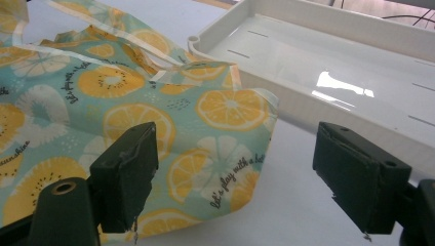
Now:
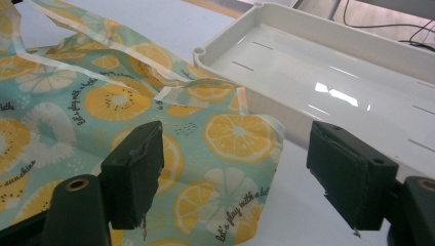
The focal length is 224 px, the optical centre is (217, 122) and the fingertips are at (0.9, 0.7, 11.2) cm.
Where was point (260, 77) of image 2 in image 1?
[256, 63]
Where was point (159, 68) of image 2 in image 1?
[156, 52]
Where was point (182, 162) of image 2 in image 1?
[173, 132]
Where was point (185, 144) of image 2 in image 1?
[177, 116]
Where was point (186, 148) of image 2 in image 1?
[178, 120]
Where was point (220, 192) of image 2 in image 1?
[213, 159]
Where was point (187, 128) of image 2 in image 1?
[179, 103]
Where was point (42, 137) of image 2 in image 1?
[36, 119]
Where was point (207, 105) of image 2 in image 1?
[201, 84]
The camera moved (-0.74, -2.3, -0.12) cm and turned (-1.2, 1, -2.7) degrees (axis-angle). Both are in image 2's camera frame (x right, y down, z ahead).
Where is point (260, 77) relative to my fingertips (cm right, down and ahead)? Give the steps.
Same point in image 1: (256, 63)
Lens distortion: small
Without the rotation = (256, 63) rotated by (1.2, -1, 2.7) degrees = (255, 60)
Disparity in y = 60 - 77 = -17 px
Pixels from centre = 60 - 122 = -62 px
Depth = (focal length * move down - pixels from centre * move ahead) / disparity = (224 * (-2.3) - (-62) * (-0.12)) / (-17) = (-515.2 - 7.44) / (-17) = -522.64 / (-17) = 30.7 cm
Right of the camera = (x - centre x) * depth / focal length = (260 - 217) * 30.7 / 224 = 5.9 cm
Down from the camera = (y - centre y) * depth / focal length = (77 - 122) * 30.7 / 224 = -6.2 cm
From the fingertips = (right, down, depth) - fingertips = (5.9, -6.2, 30.7) - (0.9, 0.7, 11.2) = (5.0, -6.9, 19.5) cm
Between the fingers? no
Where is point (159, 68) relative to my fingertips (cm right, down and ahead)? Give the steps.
Same point in image 1: (156, 52)
Lens distortion: small
Without the rotation = (156, 52) rotated by (1.2, -1, 2.7) degrees = (155, 44)
Disparity in y = 44 - 68 = -24 px
Pixels from centre = 44 - 122 = -78 px
Depth = (focal length * move down - pixels from centre * move ahead) / disparity = (224 * (-2.3) - (-78) * (-0.12)) / (-24) = (-515.2 - 9.36) / (-24) = -524.56 / (-24) = 21.9 cm
Right of the camera = (x - centre x) * depth / focal length = (159 - 217) * 21.9 / 224 = -5.7 cm
Down from the camera = (y - centre y) * depth / focal length = (68 - 122) * 21.9 / 224 = -5.3 cm
From the fingertips = (right, down, depth) - fingertips = (-5.7, -5.3, 21.9) - (0.9, 0.7, 11.2) = (-6.6, -6.0, 10.7) cm
Between the fingers? no
